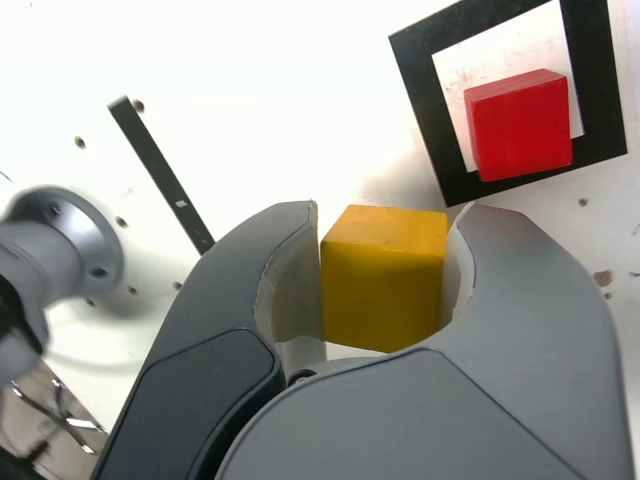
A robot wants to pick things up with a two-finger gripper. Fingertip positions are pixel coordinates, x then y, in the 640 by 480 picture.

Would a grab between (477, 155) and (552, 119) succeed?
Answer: No

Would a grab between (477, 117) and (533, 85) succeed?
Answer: No

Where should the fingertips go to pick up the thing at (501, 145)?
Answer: [[448, 134], [576, 103]]

